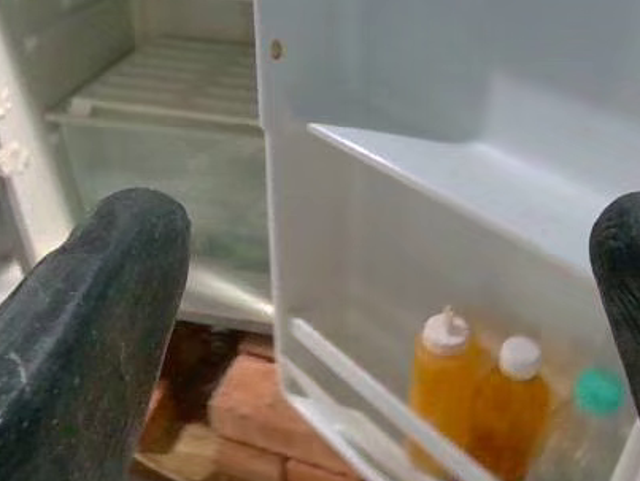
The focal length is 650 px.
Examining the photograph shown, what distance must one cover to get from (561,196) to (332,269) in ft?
0.836

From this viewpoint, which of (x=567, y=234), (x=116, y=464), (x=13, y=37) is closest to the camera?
(x=116, y=464)

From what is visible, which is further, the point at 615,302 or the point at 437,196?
the point at 437,196

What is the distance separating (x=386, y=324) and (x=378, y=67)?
0.814ft

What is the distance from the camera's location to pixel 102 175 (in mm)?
877

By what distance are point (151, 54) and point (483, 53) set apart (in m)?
0.647

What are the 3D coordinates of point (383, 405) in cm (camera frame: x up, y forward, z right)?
(-14.5, 58.0, 5.7)

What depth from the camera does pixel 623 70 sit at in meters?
0.357

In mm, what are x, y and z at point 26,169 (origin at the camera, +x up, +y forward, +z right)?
(93, 829, -376)

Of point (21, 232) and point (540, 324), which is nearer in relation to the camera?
point (540, 324)

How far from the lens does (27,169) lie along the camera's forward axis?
0.832 m

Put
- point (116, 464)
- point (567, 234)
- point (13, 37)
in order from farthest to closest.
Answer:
point (13, 37) > point (567, 234) > point (116, 464)

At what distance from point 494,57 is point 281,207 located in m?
0.230

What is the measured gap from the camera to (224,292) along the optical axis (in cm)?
89.7

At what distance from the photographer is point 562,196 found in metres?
0.415

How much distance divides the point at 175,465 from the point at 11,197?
43.7cm

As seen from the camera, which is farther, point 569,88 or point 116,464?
point 569,88

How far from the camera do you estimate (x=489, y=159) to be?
17.76 inches

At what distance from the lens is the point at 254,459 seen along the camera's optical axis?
84.4 cm

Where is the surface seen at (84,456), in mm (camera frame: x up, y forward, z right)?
(-23, 71, -25)

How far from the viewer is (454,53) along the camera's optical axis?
0.442 m

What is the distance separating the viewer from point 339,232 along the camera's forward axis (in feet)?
1.937
